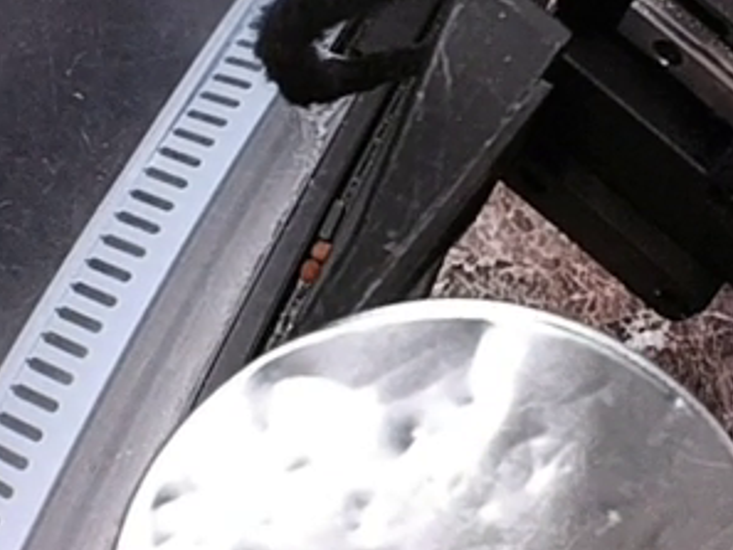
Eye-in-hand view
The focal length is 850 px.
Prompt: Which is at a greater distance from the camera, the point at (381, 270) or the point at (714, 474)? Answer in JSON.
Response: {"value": "point at (381, 270)"}

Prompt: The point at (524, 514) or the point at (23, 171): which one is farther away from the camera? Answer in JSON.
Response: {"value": "point at (23, 171)"}

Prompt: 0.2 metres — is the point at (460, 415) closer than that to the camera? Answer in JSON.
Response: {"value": true}

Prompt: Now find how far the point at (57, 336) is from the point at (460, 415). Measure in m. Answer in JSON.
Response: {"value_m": 0.227}

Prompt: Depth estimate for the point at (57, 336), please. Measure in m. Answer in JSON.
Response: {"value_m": 0.286}

